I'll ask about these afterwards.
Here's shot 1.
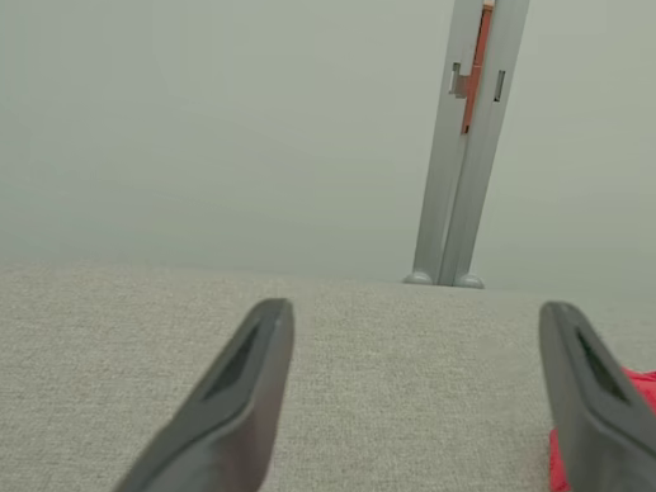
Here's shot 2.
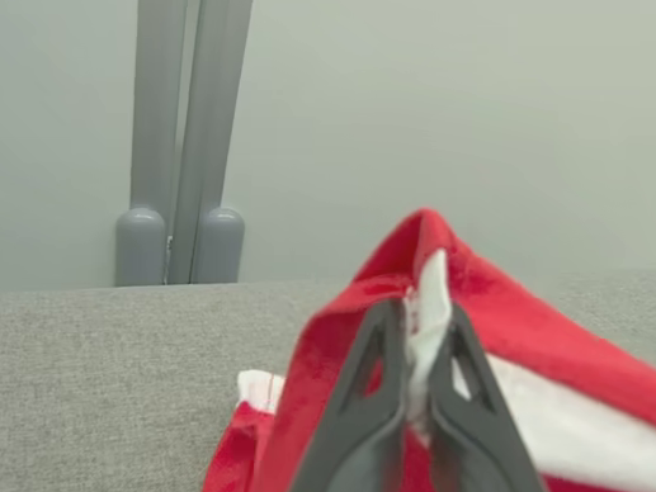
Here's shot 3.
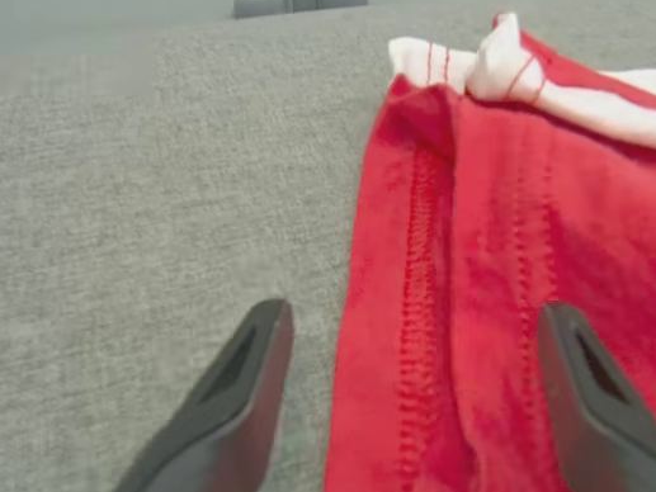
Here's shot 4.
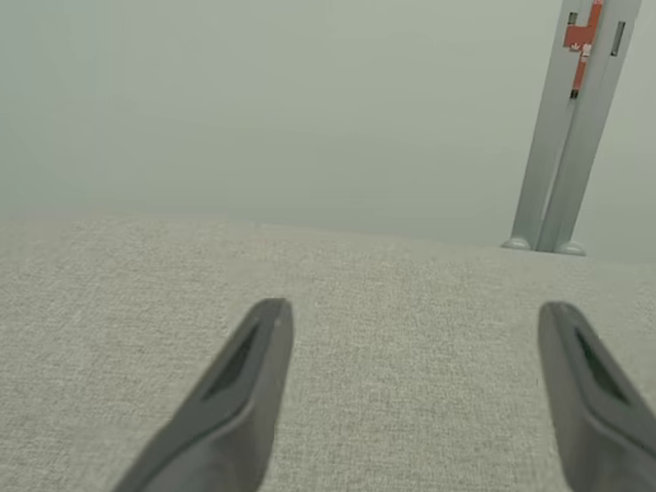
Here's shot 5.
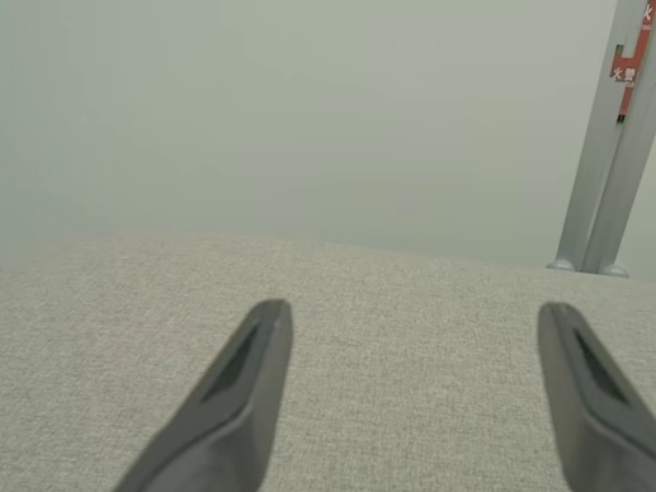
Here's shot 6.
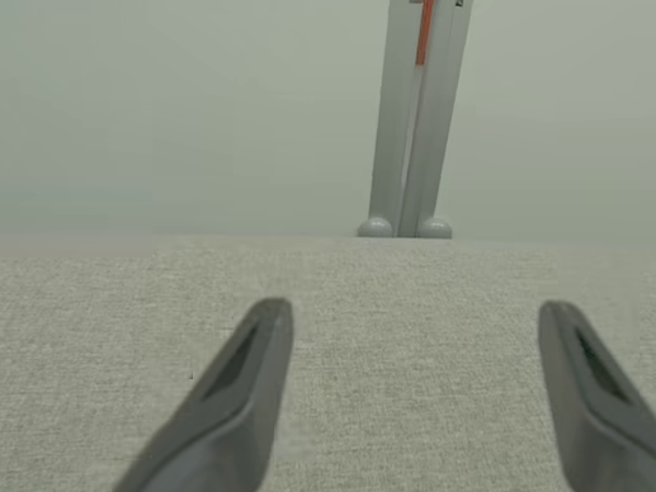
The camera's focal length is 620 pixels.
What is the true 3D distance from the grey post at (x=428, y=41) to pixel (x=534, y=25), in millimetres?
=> It's about 109 mm.
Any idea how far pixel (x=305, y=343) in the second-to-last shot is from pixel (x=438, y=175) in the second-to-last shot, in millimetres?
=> Roughly 447 mm.
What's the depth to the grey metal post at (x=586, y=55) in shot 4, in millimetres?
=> Estimated at 650 mm.
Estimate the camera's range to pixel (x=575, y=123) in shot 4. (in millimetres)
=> 683 mm or so.
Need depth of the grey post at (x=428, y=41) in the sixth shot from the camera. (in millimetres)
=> About 611 mm from the camera.
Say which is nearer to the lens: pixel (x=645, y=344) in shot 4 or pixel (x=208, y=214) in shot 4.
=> It looks like pixel (x=645, y=344) in shot 4 is nearer.
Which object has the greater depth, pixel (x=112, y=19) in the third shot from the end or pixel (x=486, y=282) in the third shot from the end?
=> The farther one is pixel (x=112, y=19) in the third shot from the end.
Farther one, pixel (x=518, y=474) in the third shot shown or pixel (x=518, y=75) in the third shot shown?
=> Looks like pixel (x=518, y=75) in the third shot shown.
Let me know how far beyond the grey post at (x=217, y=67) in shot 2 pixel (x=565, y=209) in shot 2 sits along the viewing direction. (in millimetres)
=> By about 211 mm.
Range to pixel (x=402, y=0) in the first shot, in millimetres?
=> 676 mm, roughly.
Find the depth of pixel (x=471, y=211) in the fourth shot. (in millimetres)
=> The camera is 740 mm from pixel (x=471, y=211) in the fourth shot.
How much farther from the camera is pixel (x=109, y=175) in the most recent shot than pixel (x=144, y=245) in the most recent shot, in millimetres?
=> About 302 mm.
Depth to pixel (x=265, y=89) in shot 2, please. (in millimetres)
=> 526 mm.
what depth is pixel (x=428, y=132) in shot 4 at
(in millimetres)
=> Around 705 mm.
